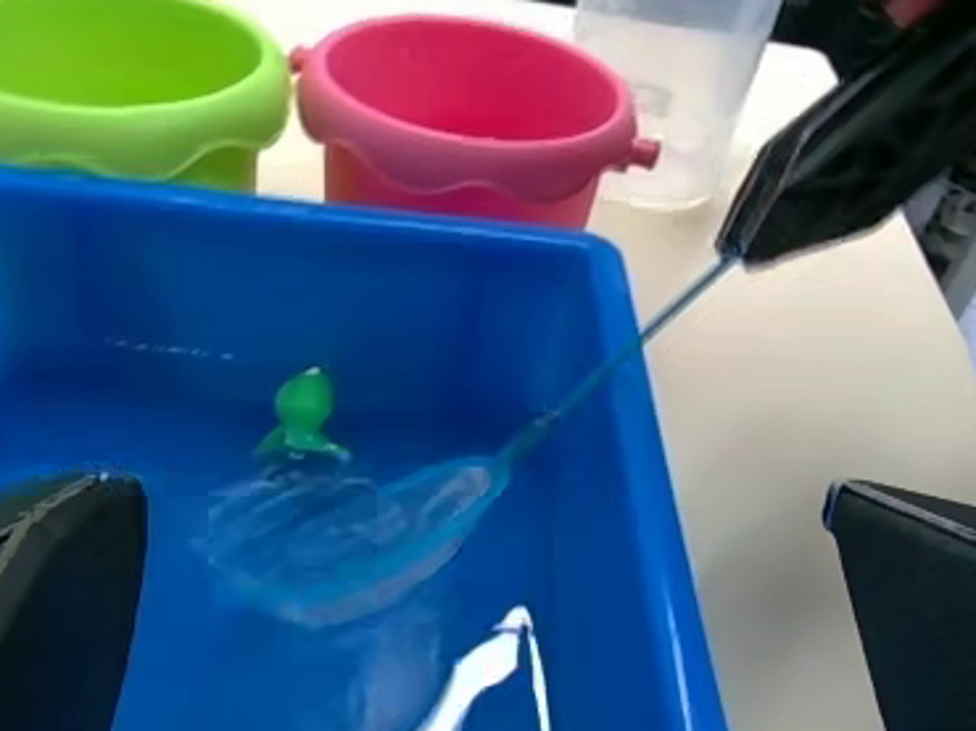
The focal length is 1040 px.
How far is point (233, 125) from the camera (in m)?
0.321
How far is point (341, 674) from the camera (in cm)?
24.5
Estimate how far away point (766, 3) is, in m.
0.434
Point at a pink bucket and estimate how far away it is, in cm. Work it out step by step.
Position in the image: (457, 151)
Edge pixels: (299, 99), (638, 135)
Size in pixels = sqrt((638 - 299)^2 + (135 - 99)^2) = 341 px
True size ≈ 11.4 cm
Depth = focal length * true size / size in pixels = 1040 * 11.4 / 341 = 34.8 cm
